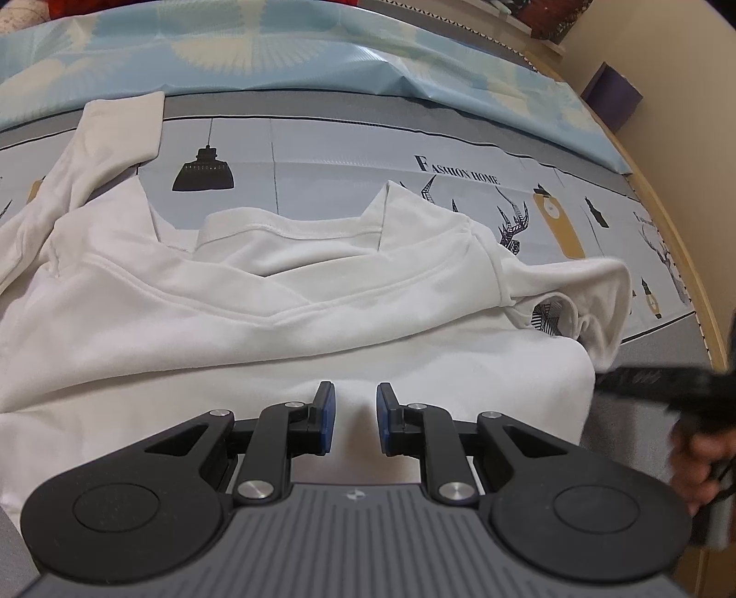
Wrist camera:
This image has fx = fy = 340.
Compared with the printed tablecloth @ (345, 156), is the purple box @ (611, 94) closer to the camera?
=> No
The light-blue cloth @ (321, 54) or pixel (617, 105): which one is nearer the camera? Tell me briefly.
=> Going with the light-blue cloth @ (321, 54).
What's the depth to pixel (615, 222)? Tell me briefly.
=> 52.6 cm.
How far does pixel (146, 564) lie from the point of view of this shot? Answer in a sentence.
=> It's about 3.5 cm away.
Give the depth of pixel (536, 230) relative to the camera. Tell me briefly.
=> 40.0 cm, roughly.
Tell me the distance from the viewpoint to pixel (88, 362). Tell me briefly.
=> About 14.8 cm from the camera.
